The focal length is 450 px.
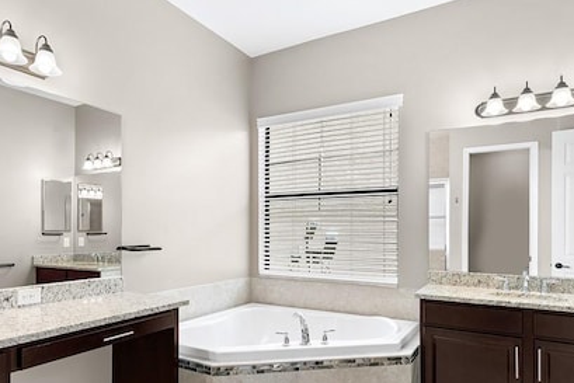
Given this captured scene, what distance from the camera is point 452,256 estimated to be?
3.23m

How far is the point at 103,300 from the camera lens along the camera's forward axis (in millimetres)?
2317

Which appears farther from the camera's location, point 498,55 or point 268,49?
point 268,49

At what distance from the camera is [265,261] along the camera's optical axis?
3.99 meters

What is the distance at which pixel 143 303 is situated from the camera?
2.21m

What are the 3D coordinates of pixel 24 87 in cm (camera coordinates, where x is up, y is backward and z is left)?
(52, -218, 133)

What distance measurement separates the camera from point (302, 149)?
393 cm

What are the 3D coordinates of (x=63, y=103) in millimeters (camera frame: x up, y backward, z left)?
(480, -2367, 1217)

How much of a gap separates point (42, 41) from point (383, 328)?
273 cm

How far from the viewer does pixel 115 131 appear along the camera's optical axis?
266cm

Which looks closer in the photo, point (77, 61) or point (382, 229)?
point (77, 61)

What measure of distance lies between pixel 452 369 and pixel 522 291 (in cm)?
71

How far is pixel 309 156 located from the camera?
153 inches

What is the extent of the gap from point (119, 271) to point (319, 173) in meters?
1.89

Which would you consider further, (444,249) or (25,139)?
(444,249)

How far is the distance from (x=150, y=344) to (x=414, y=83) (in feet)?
8.49

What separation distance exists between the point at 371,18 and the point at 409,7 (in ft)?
0.89

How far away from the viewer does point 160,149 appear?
9.96 ft

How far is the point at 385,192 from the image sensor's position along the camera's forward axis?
357 cm

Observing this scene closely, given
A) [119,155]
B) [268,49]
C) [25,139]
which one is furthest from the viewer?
[268,49]

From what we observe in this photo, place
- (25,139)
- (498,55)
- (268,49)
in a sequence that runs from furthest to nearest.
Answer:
1. (268,49)
2. (498,55)
3. (25,139)

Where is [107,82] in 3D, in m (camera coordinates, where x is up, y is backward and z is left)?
(0.66, -2.66, 1.09)

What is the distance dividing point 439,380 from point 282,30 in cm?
276
